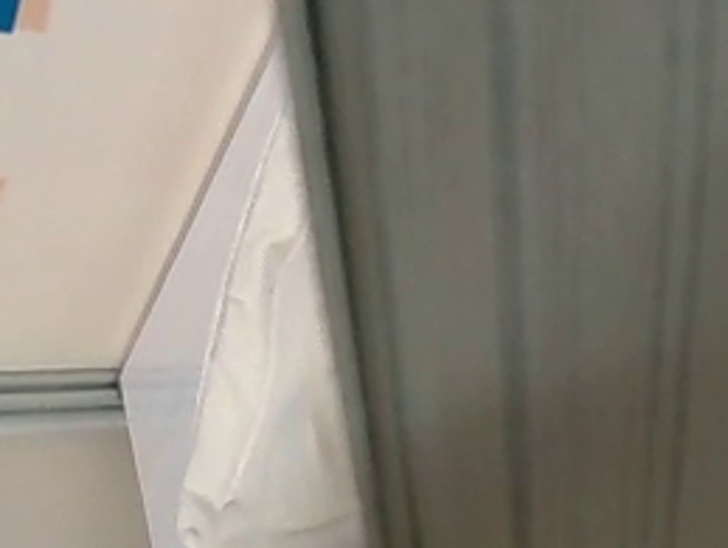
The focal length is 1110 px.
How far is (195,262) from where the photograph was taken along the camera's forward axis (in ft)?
2.601

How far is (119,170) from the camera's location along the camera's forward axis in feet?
2.561

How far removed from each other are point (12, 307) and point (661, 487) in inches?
34.91

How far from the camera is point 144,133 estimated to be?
75.6cm

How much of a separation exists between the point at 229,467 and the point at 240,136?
0.793 feet

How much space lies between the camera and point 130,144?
0.764 metres

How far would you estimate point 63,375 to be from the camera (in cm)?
99.0

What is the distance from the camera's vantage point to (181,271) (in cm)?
81.7

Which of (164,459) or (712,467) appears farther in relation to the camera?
(164,459)

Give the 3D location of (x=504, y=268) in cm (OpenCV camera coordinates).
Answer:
(0.6, 0.0, 4.4)

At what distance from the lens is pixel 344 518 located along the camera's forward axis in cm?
44.3

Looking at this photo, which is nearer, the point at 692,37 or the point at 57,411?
the point at 692,37

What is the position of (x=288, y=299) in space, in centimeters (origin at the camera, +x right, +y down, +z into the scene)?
(-3.2, 1.2, 50.0)

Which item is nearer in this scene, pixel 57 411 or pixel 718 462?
pixel 718 462

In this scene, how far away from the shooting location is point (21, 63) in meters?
0.687

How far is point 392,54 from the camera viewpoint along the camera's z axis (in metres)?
0.042

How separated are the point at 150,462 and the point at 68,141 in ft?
0.867

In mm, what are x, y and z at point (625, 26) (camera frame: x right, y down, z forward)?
(10, -9, 41)

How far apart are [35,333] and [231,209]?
10.76 inches
